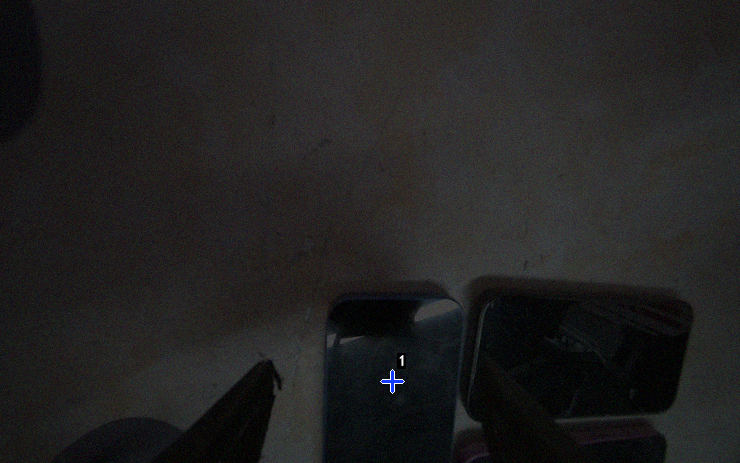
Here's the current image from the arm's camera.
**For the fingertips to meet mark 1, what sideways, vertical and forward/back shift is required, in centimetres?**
right 1.0; down 4.1; forward 2.7

